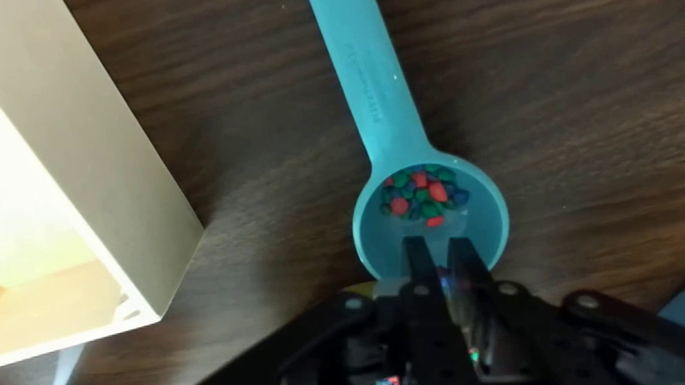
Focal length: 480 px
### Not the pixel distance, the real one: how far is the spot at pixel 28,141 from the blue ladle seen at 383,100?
The segment joining the spot at pixel 28,141 and the blue ladle seen at 383,100 has a length of 112mm.

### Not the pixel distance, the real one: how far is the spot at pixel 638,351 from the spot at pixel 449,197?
The segment joining the spot at pixel 638,351 and the spot at pixel 449,197 has a length of 114mm.

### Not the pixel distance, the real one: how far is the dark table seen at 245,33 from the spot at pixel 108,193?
The segment joining the dark table seen at 245,33 and the spot at pixel 108,193 has a length of 78mm.

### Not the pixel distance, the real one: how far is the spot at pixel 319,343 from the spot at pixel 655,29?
The segment joining the spot at pixel 319,343 and the spot at pixel 655,29 has a length of 175mm.

